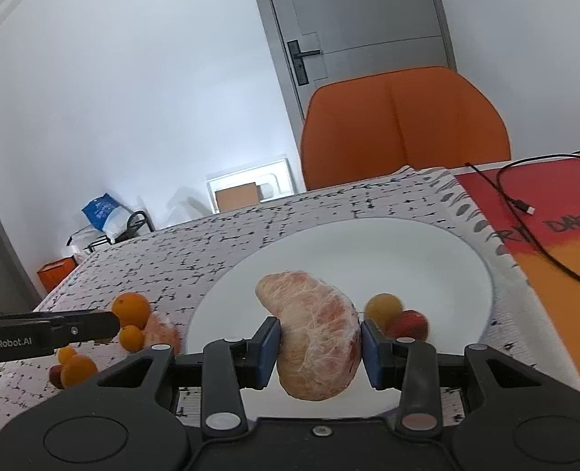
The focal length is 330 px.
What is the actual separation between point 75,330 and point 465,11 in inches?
62.22

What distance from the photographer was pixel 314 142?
0.69 meters

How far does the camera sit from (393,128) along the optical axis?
721mm

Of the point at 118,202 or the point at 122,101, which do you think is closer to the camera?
the point at 122,101

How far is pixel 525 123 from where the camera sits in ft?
2.99

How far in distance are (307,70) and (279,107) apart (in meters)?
0.24

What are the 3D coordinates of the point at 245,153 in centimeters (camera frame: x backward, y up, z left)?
(-173.4, 43.5, 24.1)

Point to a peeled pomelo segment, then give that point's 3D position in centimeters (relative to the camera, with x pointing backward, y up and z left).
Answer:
(317,334), at (-12.2, -3.7, -1.0)

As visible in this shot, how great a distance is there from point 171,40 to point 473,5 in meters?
1.46

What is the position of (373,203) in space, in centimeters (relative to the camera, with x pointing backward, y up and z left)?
(-39.8, 3.9, -10.1)

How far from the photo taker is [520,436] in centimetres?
4.2

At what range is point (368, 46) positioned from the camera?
1408 millimetres

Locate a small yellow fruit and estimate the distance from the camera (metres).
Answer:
[383,306], 0.202 metres

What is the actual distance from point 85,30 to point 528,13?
219.7cm

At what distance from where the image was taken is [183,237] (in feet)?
1.67

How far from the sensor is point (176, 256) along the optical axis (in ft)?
1.45

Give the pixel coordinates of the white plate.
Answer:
[447,254]

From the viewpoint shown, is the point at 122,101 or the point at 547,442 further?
the point at 122,101

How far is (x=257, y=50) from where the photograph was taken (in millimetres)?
1488

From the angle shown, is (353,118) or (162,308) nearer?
(162,308)
